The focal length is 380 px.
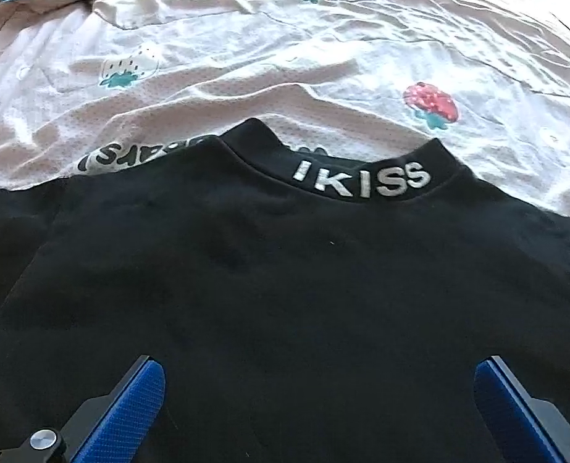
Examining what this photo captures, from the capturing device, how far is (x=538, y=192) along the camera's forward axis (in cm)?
27.2

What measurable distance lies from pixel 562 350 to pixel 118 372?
0.241 metres

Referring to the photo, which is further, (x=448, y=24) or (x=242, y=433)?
(x=448, y=24)

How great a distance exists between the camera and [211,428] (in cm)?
14.4

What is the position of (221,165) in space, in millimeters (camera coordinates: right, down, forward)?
(-39, -40, 227)

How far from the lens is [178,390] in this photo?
153mm

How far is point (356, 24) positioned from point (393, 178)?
0.917 feet

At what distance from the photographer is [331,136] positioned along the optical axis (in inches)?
10.91

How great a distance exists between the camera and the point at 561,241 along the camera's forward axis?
0.726ft

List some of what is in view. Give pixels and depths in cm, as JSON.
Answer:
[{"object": "lettered collar", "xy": [346, 181], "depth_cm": 23.5}]

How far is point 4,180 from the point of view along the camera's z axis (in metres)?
0.228

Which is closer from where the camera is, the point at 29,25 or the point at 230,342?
the point at 230,342

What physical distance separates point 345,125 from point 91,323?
0.223 m

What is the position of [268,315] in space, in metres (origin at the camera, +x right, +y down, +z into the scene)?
(-0.008, 0.040, 0.180)

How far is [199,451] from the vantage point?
13.6 centimetres

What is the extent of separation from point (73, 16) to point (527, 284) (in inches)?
22.78

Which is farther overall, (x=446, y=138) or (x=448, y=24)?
(x=448, y=24)

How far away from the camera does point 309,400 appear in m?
0.155
